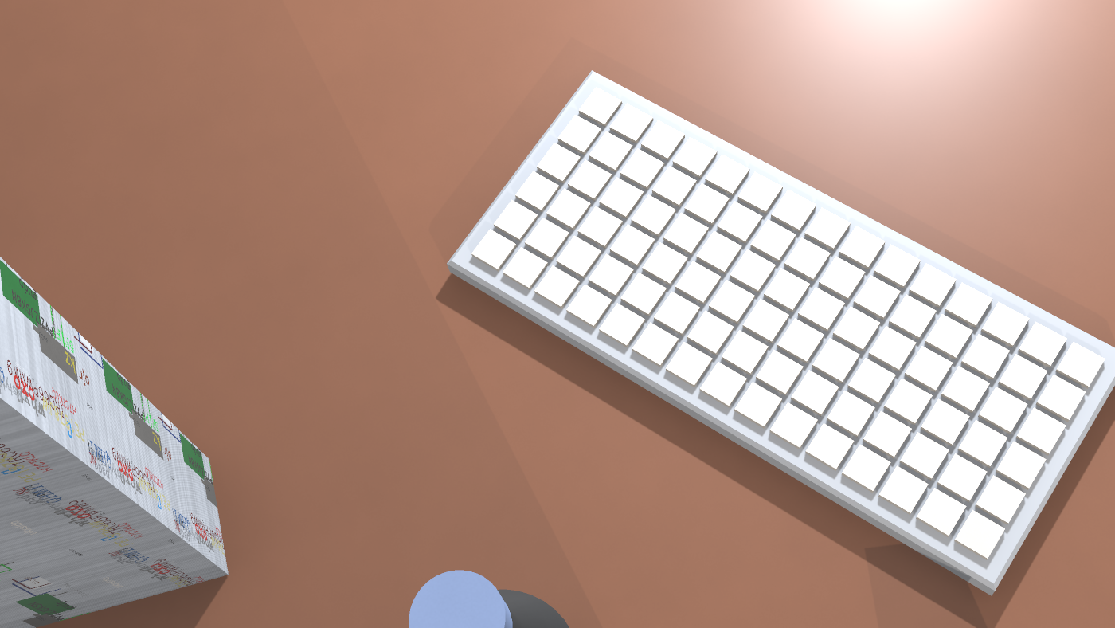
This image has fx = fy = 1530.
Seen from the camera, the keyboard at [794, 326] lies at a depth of 28.5 inches.
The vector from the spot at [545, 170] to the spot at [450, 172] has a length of 2.2 inches.
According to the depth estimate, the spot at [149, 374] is 30.2 inches from the camera.
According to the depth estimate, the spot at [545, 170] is 30.3 inches from the camera.
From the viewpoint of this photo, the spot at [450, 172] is 31.3 inches away.
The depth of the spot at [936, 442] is 27.3 inches.
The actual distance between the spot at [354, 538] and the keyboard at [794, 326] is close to 9.1 inches.
